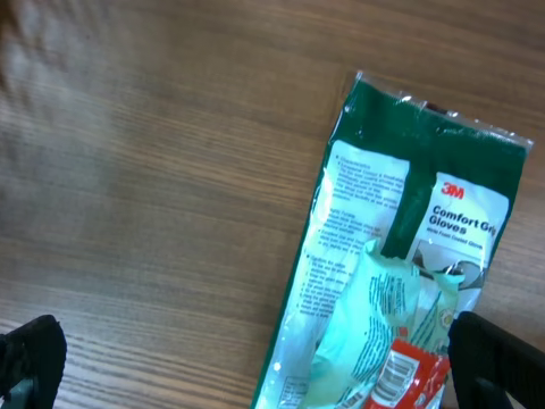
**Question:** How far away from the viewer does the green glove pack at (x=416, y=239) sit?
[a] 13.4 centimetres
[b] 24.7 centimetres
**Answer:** b

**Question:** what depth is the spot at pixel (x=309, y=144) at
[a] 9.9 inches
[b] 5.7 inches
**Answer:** a

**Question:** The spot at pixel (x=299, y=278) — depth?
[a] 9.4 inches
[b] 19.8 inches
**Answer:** a

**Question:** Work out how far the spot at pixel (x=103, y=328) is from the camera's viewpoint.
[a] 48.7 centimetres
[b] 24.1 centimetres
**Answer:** b

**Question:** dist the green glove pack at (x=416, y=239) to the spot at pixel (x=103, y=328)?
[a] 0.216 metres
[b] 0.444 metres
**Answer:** a

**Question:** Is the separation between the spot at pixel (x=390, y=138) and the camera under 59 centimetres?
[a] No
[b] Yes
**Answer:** b

